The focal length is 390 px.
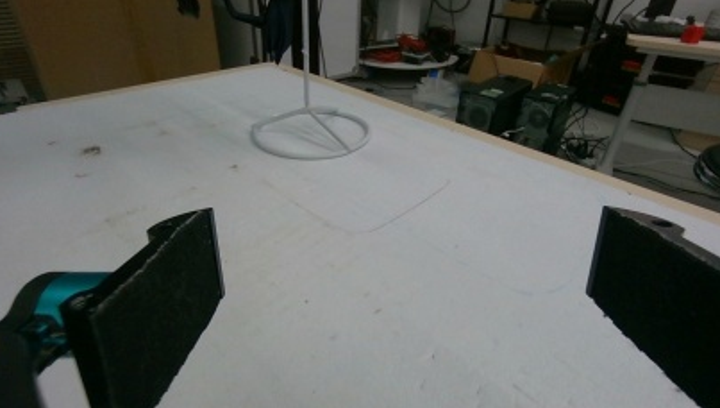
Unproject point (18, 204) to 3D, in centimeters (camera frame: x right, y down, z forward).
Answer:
(-28.1, 0.1, 32.0)

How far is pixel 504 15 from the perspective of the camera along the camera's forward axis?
9.093 feet

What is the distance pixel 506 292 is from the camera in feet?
0.83

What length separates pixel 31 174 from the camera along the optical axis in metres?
0.36

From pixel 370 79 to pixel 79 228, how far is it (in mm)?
2839

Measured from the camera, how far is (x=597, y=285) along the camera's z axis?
83 millimetres

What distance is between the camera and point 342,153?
1.345ft

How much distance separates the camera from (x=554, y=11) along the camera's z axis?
2.51 meters

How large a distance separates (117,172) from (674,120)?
6.110 feet

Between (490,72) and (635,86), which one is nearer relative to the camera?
(635,86)

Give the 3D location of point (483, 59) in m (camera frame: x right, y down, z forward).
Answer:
(0.805, -0.940, 2.529)

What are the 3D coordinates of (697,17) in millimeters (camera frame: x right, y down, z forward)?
(1237, -685, 1410)

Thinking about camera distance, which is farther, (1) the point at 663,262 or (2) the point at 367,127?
(2) the point at 367,127

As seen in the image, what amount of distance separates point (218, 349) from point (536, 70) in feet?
8.19

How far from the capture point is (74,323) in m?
0.05

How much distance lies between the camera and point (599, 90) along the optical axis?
2.40 metres

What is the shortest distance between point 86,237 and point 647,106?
73.38 inches

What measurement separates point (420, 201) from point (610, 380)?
0.19 metres

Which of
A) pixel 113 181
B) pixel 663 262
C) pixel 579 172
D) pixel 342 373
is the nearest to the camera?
pixel 663 262

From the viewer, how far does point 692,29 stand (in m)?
1.06

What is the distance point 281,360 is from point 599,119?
2656mm

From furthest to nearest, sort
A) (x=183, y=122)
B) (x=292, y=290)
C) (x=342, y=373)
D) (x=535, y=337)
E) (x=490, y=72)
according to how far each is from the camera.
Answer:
(x=490, y=72)
(x=183, y=122)
(x=292, y=290)
(x=535, y=337)
(x=342, y=373)

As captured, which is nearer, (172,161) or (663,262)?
(663,262)
